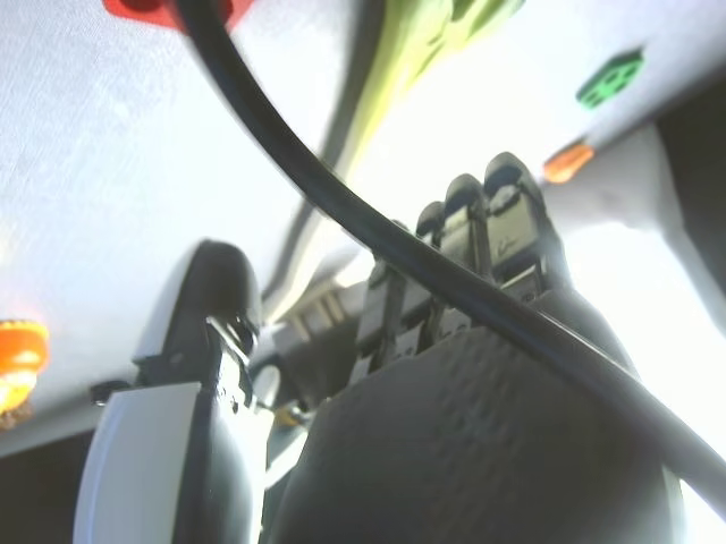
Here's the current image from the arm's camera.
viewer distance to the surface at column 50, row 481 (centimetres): 57.3
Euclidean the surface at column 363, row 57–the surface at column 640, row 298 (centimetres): 57.8
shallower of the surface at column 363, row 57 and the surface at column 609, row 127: surface at column 363, row 57
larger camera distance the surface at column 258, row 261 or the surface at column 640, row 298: surface at column 640, row 298
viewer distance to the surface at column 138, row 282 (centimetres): 24.9
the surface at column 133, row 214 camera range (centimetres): 18.5
